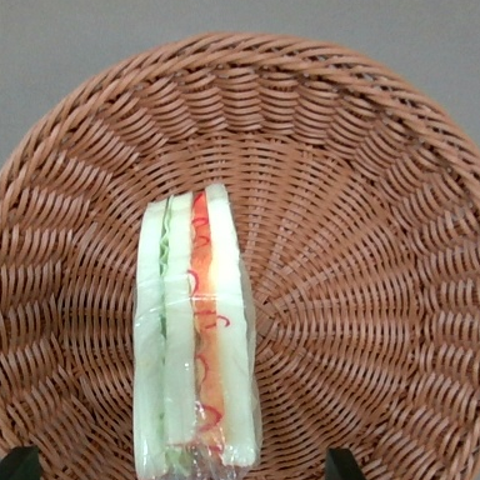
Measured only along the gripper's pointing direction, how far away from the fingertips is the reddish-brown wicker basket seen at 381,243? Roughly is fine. 5 inches
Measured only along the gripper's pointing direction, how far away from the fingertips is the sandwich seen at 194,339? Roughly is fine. 2 inches
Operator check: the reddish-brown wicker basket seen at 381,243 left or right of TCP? Right
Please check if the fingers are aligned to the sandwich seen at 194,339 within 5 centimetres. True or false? True
